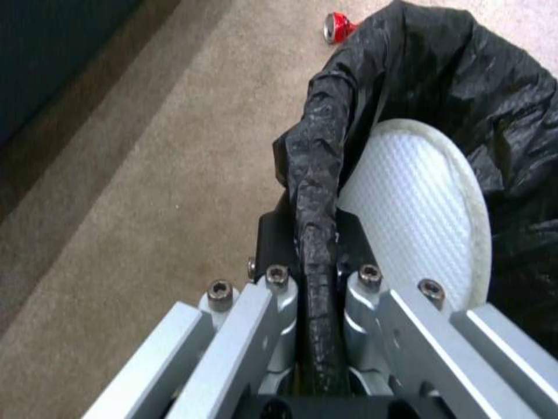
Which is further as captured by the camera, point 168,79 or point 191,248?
point 168,79

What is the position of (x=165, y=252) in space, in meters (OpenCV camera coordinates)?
(-0.196, 0.057, 0.494)

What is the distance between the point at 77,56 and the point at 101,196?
192 millimetres

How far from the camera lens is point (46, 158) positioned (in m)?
0.55

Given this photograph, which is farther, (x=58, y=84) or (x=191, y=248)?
(x=191, y=248)

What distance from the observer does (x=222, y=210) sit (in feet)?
1.74

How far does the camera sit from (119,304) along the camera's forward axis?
1.499 feet

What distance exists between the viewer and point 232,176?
559mm

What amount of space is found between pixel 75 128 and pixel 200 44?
1.017 feet

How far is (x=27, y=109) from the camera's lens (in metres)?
0.36

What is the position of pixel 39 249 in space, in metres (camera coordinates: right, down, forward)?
(-0.407, 0.052, 0.481)

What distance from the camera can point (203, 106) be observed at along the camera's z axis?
61.9cm

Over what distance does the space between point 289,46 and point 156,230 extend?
0.46 metres

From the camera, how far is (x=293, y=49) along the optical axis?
0.70 meters

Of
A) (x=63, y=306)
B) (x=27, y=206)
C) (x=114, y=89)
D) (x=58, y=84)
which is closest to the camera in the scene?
(x=58, y=84)

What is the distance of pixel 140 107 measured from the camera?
0.61 metres

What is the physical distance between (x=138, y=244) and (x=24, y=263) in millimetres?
181
